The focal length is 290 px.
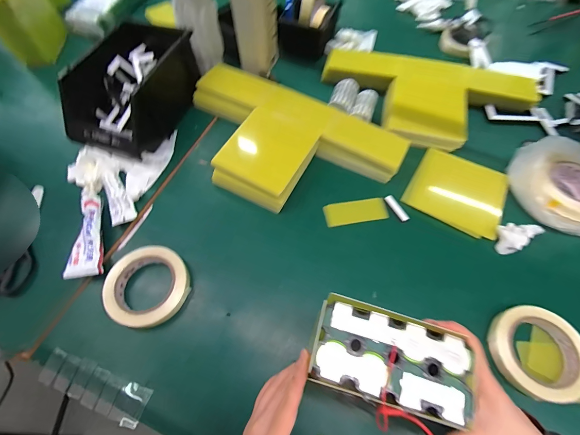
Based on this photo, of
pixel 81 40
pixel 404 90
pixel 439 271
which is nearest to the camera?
pixel 439 271

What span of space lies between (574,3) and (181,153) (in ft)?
3.562

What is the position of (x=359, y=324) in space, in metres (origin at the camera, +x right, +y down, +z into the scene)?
(0.066, 0.102, 0.277)

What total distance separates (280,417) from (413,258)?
30.1cm

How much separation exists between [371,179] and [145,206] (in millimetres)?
401

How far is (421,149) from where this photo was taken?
552 mm

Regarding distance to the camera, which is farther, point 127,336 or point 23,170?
point 23,170

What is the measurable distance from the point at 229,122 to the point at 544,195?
57.3cm

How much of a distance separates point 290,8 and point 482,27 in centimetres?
46.2

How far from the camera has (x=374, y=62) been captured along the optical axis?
634mm

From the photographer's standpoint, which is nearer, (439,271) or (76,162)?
(439,271)

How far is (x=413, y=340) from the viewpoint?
0.269 m

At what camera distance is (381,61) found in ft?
2.078

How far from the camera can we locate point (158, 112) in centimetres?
52.2

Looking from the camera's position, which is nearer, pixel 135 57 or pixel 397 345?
pixel 397 345

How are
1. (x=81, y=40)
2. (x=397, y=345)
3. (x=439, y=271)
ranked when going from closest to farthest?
(x=397, y=345) → (x=439, y=271) → (x=81, y=40)

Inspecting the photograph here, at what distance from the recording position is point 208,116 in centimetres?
59.4

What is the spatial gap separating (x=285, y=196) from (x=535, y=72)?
63.4cm

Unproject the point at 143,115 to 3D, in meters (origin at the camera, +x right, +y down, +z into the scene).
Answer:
(-0.247, -0.172, 0.492)

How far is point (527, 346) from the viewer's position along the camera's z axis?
39.8 centimetres

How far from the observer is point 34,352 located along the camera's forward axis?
0.385 meters

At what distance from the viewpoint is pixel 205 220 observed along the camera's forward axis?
493mm

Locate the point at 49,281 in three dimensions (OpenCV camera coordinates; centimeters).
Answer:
(-41.4, 10.9, 49.9)
